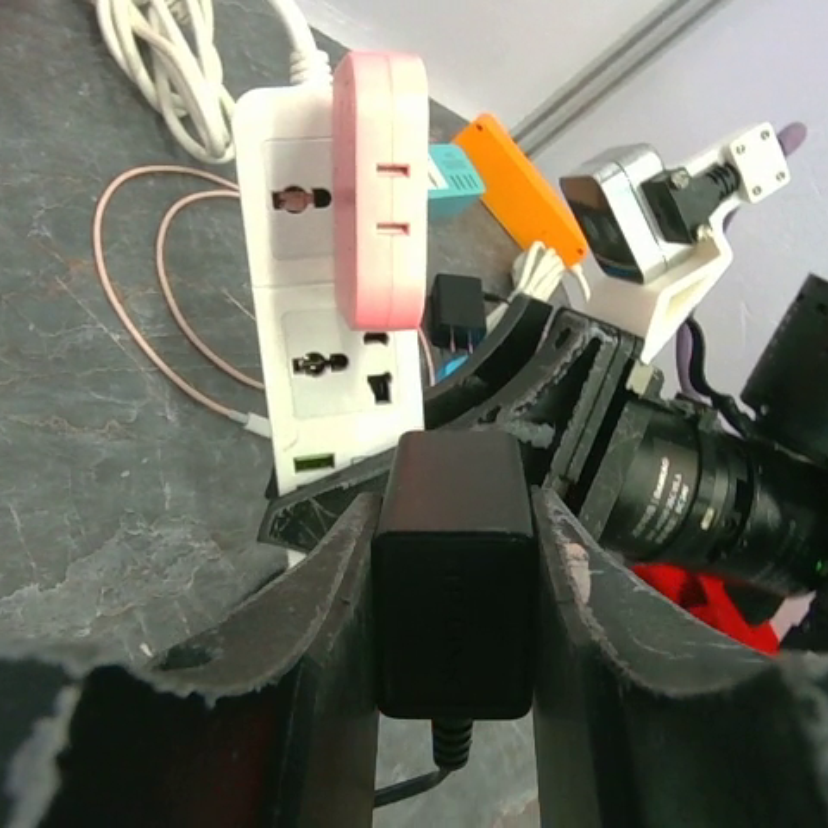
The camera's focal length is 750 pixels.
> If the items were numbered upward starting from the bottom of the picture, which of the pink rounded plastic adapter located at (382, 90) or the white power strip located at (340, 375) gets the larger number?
The pink rounded plastic adapter
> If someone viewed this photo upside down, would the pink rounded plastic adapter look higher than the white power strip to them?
No
